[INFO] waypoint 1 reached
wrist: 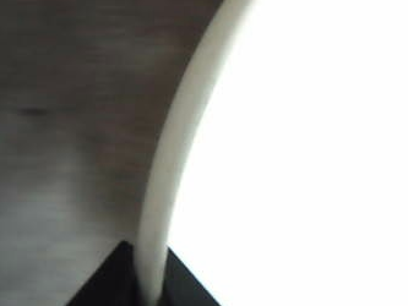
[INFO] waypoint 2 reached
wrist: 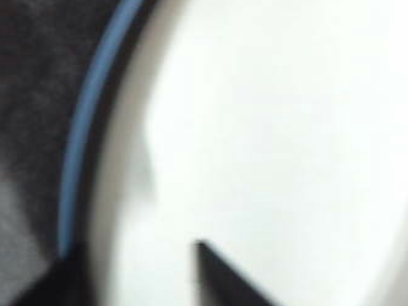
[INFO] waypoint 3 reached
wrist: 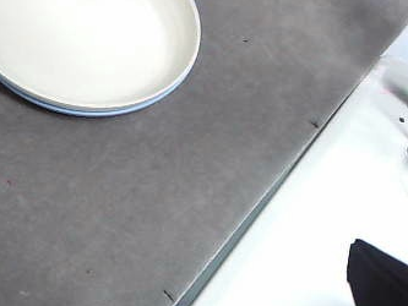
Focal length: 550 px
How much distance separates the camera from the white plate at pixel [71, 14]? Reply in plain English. The distance between the lens and the white plate at pixel [71, 14] is 48.1 cm.
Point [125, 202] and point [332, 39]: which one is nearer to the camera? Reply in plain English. Of point [125, 202] and point [332, 39], the lower depth value goes to point [125, 202].
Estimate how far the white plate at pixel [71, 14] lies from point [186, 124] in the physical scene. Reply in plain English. The estimated distance from the white plate at pixel [71, 14] to point [186, 124] is 14.3 cm.
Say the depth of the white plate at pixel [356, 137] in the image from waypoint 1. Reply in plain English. The white plate at pixel [356, 137] in the image from waypoint 1 sits 18.5 cm from the camera.
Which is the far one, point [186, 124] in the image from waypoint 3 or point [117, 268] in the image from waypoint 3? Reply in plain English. Of point [186, 124] in the image from waypoint 3 and point [117, 268] in the image from waypoint 3, the one farther from the camera is point [186, 124] in the image from waypoint 3.
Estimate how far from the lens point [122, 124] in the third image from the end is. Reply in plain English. Point [122, 124] in the third image from the end appears at a camera distance of 15.3 cm.
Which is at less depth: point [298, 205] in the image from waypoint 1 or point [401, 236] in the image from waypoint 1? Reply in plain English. Of point [298, 205] in the image from waypoint 1 and point [401, 236] in the image from waypoint 1, the camera is closer to point [298, 205] in the image from waypoint 1.
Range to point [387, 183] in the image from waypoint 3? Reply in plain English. Seen from the camera, point [387, 183] in the image from waypoint 3 lies at a depth of 51.3 cm.
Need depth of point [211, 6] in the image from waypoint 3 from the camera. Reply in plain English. Point [211, 6] in the image from waypoint 3 lies at roughly 55.7 cm from the camera.
